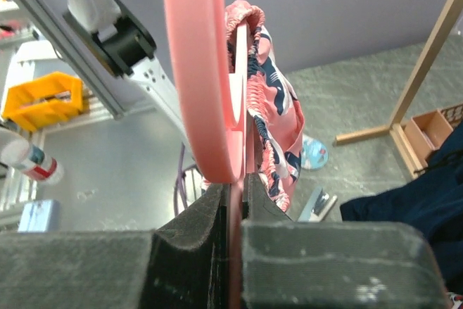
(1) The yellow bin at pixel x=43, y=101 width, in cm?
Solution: approx. 13.6 cm
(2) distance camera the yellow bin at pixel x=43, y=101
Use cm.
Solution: approx. 86.1 cm
